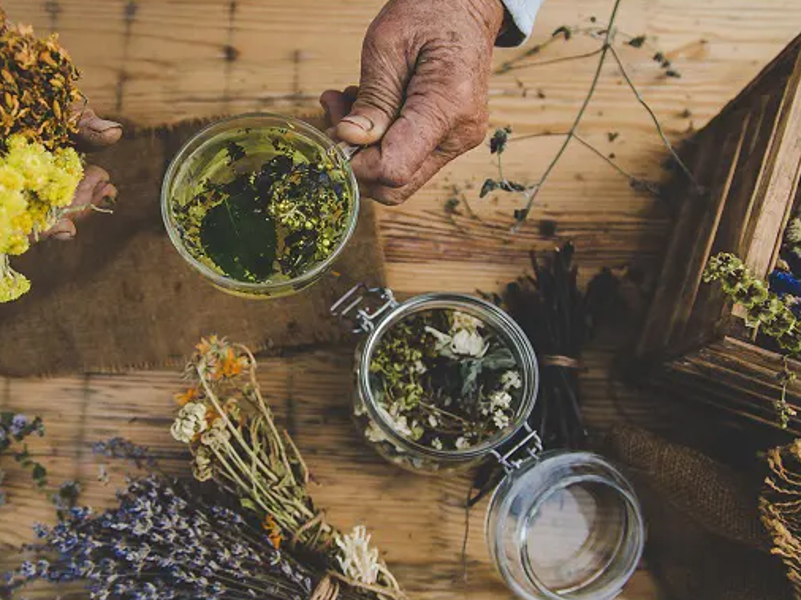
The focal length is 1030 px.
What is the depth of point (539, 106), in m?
0.662
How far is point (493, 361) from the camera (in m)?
0.589
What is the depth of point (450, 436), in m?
0.591
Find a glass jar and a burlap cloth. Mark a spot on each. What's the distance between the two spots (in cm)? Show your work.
Glass jar: at (539, 488), depth: about 58.8 cm
Burlap cloth: at (144, 285), depth: about 64.4 cm
Difference in the image plane: about 25.9 cm
Depth difference = 64.4 - 58.8 = 5.6 cm
Total distance = sqrt(difference in the image plane^2 + depth difference^2) = sqrt(25.9^2 + 5.6^2) = 26.5 cm
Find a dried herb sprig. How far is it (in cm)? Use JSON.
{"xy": [573, 129], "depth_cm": 64.5}
